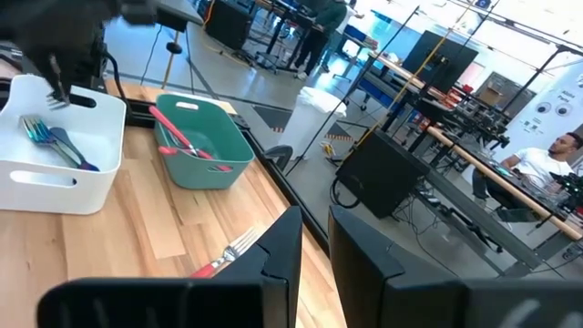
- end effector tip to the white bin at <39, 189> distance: 37 cm
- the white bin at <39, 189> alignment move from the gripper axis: Left: 30 cm / down: 9 cm
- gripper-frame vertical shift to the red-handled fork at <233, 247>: Down: 22 cm
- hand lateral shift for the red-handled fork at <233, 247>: Left: 10 cm
